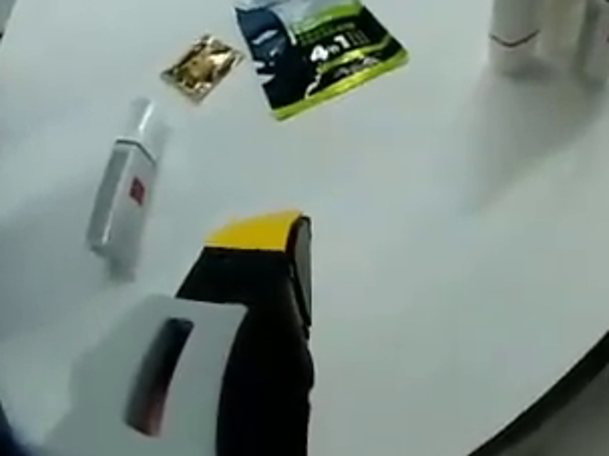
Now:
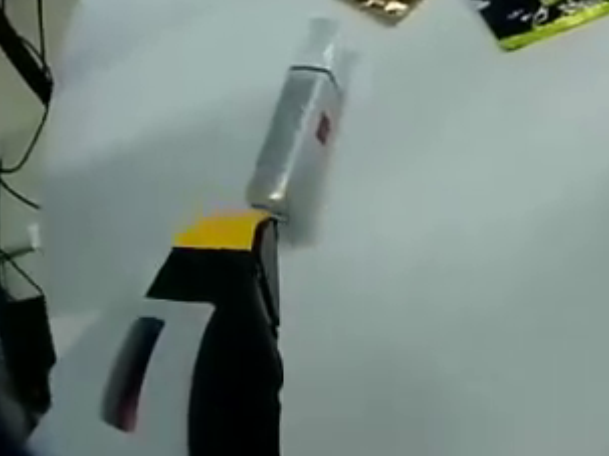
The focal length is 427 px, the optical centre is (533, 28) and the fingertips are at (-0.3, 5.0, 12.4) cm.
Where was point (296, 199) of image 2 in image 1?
[120, 250]
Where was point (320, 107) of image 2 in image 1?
[132, 174]
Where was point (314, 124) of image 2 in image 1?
[127, 188]
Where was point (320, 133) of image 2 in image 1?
[135, 195]
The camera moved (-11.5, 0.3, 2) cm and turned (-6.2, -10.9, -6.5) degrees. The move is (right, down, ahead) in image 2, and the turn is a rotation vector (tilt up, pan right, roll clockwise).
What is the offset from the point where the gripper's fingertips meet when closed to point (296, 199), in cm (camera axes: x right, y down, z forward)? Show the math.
Match in image 1: (120, 250)
Lens distortion: too large to triangulate
Depth by eye ≈ 17.3 cm
Right of the camera ≈ -11.6 cm
Down from the camera ≈ 8.4 cm
From the fingertips = (right, down, depth) - fingertips = (-11.6, 8.4, 17.3) - (-0.3, 5.0, 12.4) = (-11.3, 3.4, 4.9) cm
Between the fingers? no
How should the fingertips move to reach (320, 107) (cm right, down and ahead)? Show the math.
Match in image 1: (132, 174)
Lens distortion: too large to triangulate
Depth by eye ≈ 20.4 cm
Right of the camera ≈ -11.3 cm
Down from the camera ≈ 4.2 cm
From the fingertips = (right, down, depth) - fingertips = (-11.3, 4.2, 20.4) - (-0.3, 5.0, 12.4) = (-11.0, -0.8, 8.0) cm
Between the fingers? no
